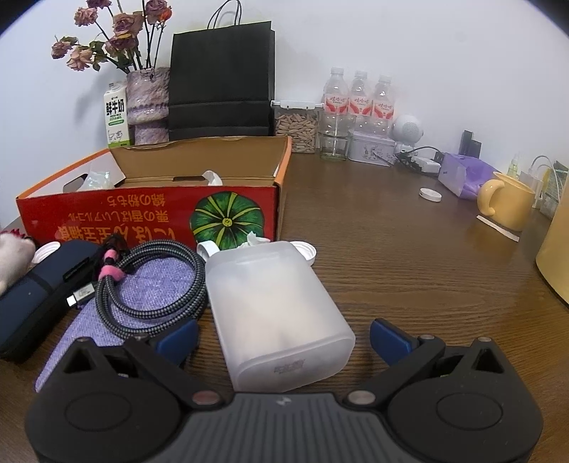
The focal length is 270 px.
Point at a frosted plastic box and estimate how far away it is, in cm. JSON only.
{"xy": [277, 313], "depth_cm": 11.8}
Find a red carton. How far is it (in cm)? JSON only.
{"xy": [149, 209], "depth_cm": 19.4}
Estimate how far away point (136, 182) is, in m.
0.408
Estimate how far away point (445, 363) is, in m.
0.076
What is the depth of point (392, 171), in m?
0.523
